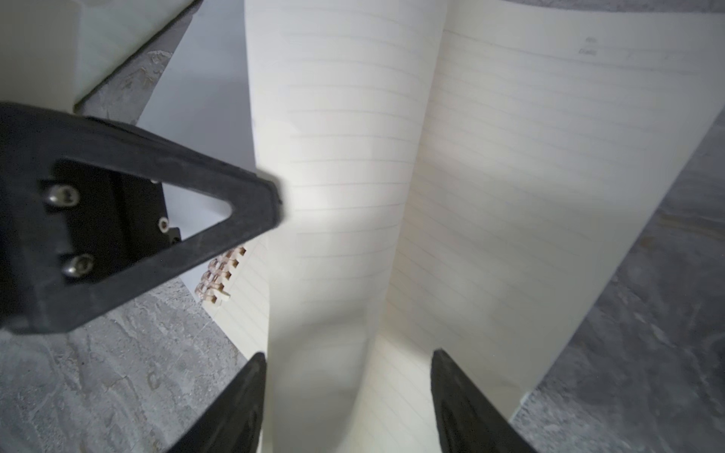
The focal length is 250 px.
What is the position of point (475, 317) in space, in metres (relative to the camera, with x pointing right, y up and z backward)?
(0.064, -0.046, -0.133)

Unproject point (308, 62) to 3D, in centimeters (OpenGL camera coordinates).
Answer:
(-1.4, 4.8, -8.1)

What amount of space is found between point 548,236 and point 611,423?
0.256 ft

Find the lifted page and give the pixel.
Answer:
(333, 195)

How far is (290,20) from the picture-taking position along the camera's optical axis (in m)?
0.079

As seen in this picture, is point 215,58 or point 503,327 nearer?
point 503,327

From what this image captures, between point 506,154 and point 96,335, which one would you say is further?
point 96,335

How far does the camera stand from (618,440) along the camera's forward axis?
10.9 centimetres

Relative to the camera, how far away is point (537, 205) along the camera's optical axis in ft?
0.430

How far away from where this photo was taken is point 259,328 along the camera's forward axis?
17.1 centimetres

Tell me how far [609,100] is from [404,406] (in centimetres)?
18.1

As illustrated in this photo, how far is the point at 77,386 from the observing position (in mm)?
222

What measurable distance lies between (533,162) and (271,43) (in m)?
0.135

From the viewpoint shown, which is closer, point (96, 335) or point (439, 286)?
point (439, 286)

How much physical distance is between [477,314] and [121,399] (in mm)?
275

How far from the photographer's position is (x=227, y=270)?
0.188 m

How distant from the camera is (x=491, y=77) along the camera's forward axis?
0.485ft

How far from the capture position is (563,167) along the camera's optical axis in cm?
13.0
